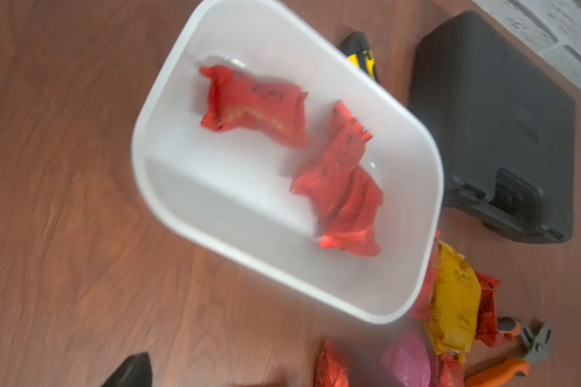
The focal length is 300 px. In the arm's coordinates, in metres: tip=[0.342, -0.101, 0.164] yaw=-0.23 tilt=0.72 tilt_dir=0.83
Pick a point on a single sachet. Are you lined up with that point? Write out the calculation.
Single sachet: at (253, 103)
Where the gripper would land, going straight down: (175, 288)
Gap right in the image ≈ 0.045 m
Gap up in the image ≈ 0.130 m
Image right, in the arm's axes = (cos(yaw), sin(yaw)) = (cos(-0.23), sin(-0.23)) = (0.974, -0.228)
Image up, in the arm's axes = (-sin(yaw), cos(yaw)) = (0.228, 0.974)
Move = gap right × image right + gap up × image up = 0.045 × (0.974, -0.228) + 0.130 × (0.228, 0.974) = (0.073, 0.116) m
New position = tip + move = (0.342, -0.101) + (0.073, 0.116) = (0.415, 0.015) m
Distance to move = √(0.073² + 0.116²) = 0.137 m
Lined up (within 0.02 m)? 0.137 ≥ 0.02, so no
